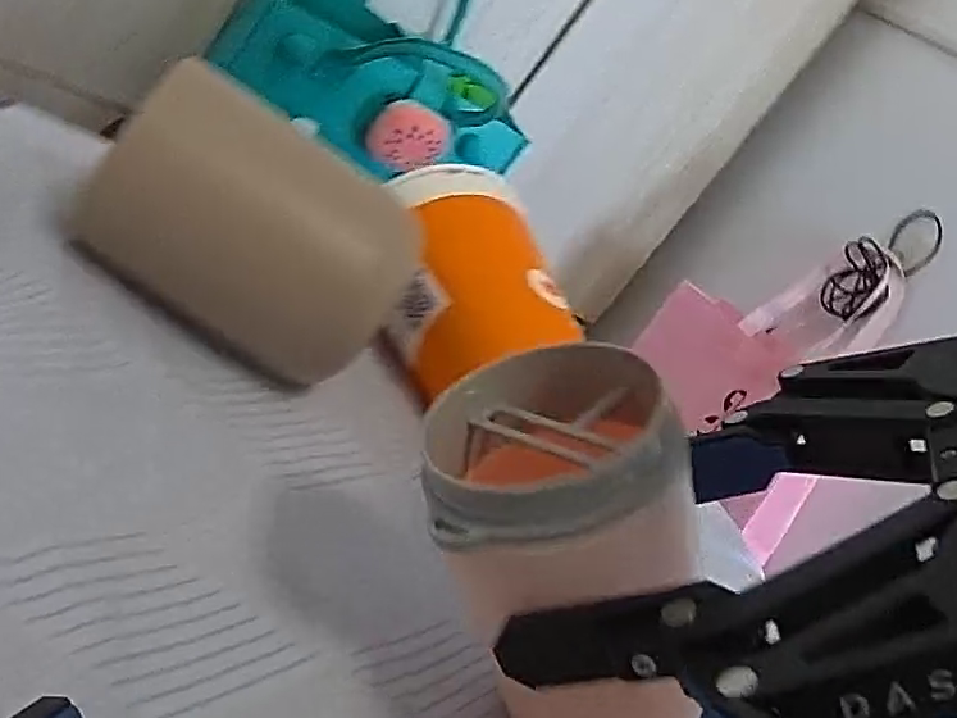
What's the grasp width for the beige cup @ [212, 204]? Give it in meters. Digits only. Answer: 0.071
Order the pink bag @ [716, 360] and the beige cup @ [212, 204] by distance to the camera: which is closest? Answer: beige cup
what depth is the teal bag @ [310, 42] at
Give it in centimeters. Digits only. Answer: 75.6
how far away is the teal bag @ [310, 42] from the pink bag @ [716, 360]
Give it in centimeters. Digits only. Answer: 59.9
